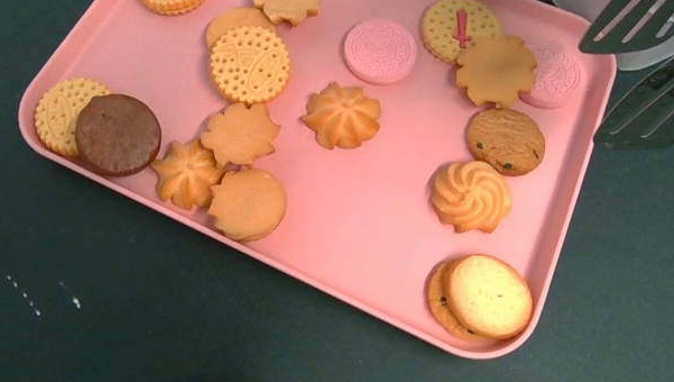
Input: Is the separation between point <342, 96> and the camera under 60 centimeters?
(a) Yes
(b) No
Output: a
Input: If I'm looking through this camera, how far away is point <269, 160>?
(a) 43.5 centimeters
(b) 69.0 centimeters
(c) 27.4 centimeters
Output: c
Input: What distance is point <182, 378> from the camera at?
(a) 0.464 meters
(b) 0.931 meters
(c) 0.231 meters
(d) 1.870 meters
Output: c
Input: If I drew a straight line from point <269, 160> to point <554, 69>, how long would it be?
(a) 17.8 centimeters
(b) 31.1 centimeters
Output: a
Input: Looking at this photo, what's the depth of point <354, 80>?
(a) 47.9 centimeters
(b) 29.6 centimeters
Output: b
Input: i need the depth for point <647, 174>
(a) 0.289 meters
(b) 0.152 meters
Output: a
